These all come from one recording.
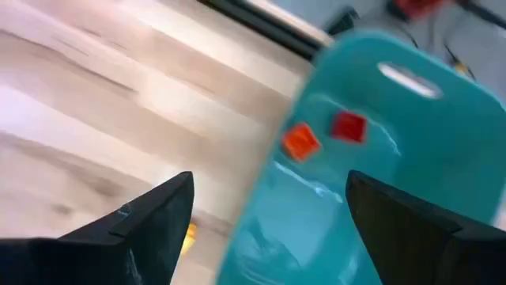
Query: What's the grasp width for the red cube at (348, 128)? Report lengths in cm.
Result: Close to 4.0 centimeters.
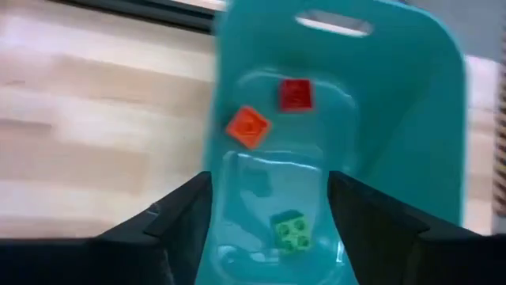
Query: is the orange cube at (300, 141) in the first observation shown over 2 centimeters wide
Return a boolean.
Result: True
